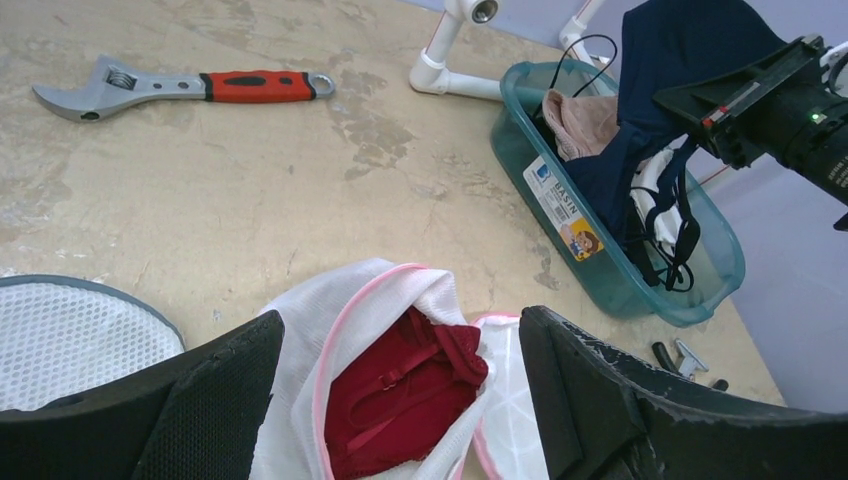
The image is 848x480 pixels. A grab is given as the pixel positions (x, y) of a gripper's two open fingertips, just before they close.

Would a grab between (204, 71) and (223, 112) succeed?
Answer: Yes

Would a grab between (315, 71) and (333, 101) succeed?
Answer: No

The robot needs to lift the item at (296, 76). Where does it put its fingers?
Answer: [[190, 71], [222, 113]]

